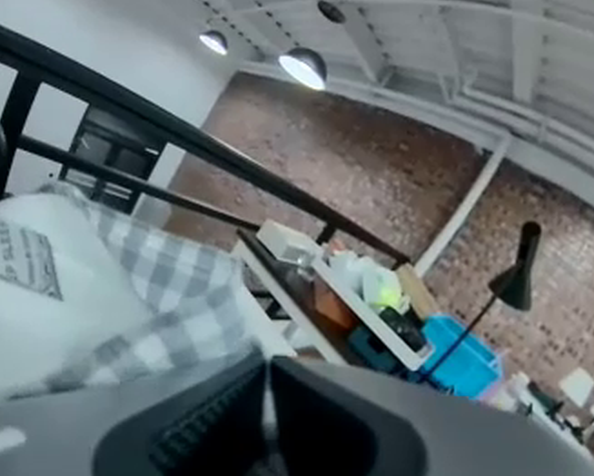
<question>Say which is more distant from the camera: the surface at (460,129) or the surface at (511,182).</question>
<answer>the surface at (460,129)</answer>
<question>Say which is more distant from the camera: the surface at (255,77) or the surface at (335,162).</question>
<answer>the surface at (255,77)</answer>
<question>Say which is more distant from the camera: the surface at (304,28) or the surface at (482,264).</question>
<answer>the surface at (304,28)</answer>
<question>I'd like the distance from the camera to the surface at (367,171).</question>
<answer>around 3.19 meters</answer>
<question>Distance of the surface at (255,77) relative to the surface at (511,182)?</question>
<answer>around 4.92 meters</answer>
